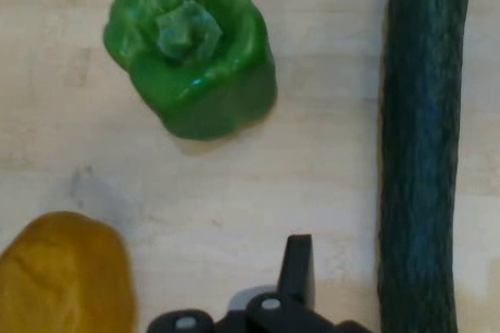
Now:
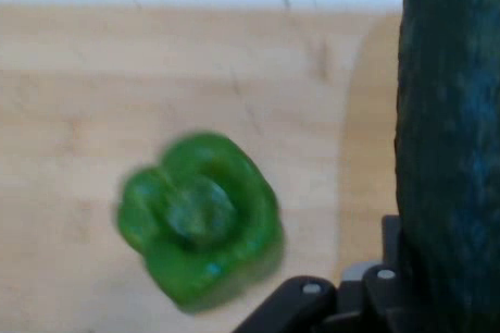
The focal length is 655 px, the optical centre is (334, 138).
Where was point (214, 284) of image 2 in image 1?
[198, 98]
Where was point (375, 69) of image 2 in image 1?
out of view
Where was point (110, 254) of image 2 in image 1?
[110, 99]
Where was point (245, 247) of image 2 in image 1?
[228, 63]
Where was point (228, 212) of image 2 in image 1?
[215, 35]
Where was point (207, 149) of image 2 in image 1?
out of view
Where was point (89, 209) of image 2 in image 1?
[90, 57]
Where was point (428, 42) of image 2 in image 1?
moved
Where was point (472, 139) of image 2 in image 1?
moved
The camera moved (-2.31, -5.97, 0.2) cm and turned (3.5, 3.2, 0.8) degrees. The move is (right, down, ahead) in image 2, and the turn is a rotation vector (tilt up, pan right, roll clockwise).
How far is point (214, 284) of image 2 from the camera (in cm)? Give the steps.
In image 1: (198, 98)
Lens distortion: small
Without the rotation = (198, 98) rotated by (-3.5, -3.2, -0.8) degrees = (159, 140)
Parallax in y = 140 - 284 = -144 px
Pixels from centre = 140 - 138 = 2 px
Depth = (focal length * move down - pixels from centre * move ahead) / parallax = (655 * (-5.97) - 2 * 0.2) / (-144) = (-3910.35 - 0.4) / (-144) = -3910.75 / (-144) = 27.2 cm
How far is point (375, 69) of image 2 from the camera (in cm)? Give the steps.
In image 1: out of view, so can't triangulate
Depth by eye: about 37.1 cm
